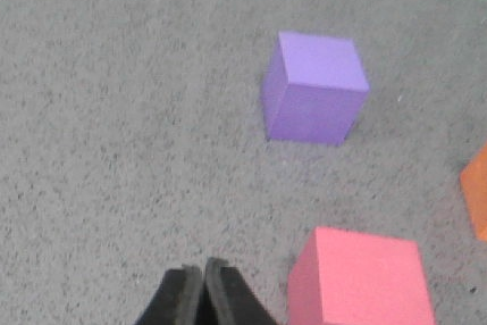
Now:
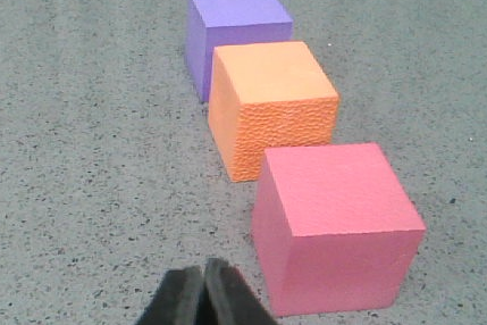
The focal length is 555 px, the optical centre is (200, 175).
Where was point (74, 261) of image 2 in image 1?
[133, 277]
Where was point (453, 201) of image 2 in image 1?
[473, 290]
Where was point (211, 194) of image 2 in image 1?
[259, 237]
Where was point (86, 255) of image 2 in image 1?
[144, 273]
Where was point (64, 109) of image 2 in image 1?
[145, 122]
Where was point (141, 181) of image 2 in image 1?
[201, 210]
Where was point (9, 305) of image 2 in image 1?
[77, 306]
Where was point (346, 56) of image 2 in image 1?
[412, 114]
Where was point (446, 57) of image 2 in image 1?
out of view
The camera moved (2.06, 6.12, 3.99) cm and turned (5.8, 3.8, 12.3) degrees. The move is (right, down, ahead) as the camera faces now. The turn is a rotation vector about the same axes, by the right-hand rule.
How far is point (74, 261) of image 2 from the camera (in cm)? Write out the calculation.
Match in image 1: (133, 277)
Lens distortion: small
Without the rotation = (133, 277) rotated by (-5.8, -3.8, -12.3) degrees = (124, 354)
Parallax in y = 354 - 261 = 93 px
Pixels from centre = 354 - 175 = 179 px
Depth = (focal length * move down - pixels from centre * move ahead) / parallax = (555 * 6.12 - 179 * 3.99) / 93 = (3396.6 - 714.21) / 93 = 2682.39 / 93 = 28.8 cm
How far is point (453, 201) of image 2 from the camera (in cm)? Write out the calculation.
Match in image 1: (473, 290)
Lens distortion: small
Without the rotation = (473, 290) rotated by (-5.8, -3.8, -12.3) degrees = (458, 288)
Parallax in y = 288 - 201 = 87 px
Pixels from centre = 288 - 175 = 113 px
Depth = (focal length * move down - pixels from centre * move ahead) / parallax = (555 * 6.12 - 113 * 3.99) / 87 = (3396.6 - 450.87) / 87 = 2945.73 / 87 = 33.9 cm
